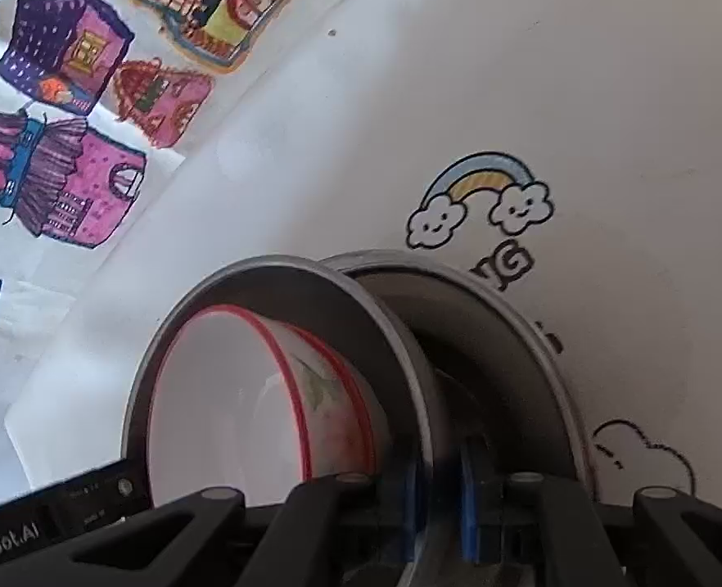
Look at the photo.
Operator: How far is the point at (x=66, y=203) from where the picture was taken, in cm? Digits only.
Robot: 32.4
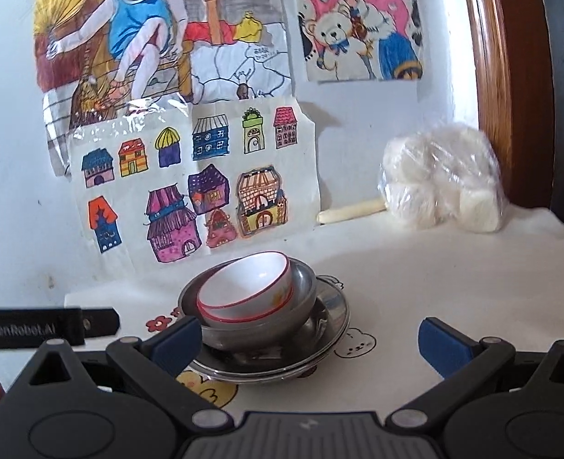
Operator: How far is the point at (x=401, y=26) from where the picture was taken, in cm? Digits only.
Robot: 52.4
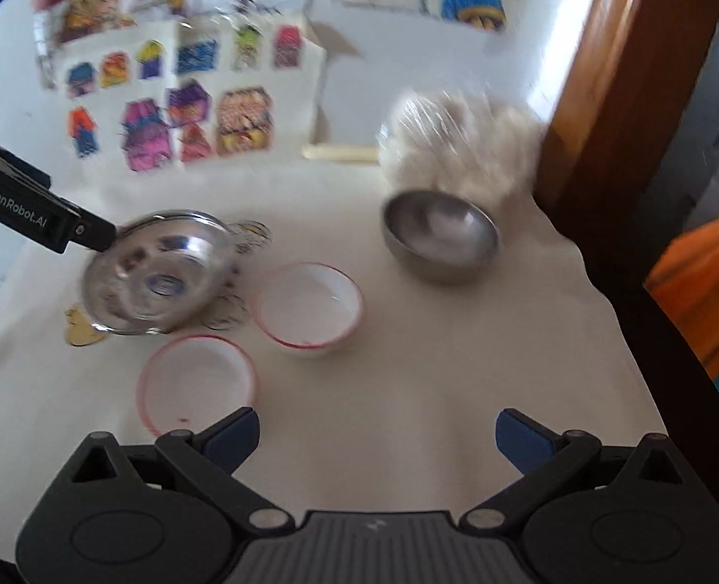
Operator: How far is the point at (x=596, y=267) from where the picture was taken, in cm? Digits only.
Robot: 67.1
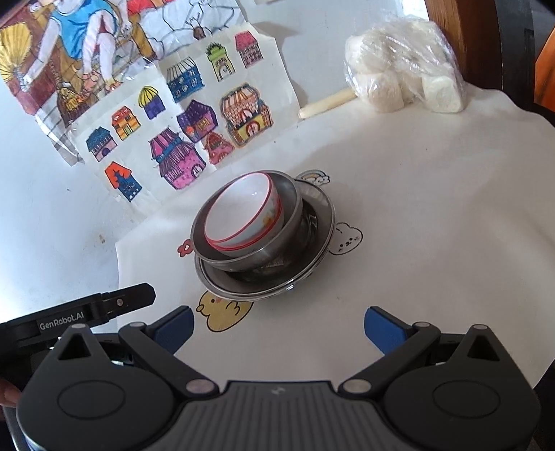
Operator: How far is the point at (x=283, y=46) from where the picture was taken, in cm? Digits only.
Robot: 39.1
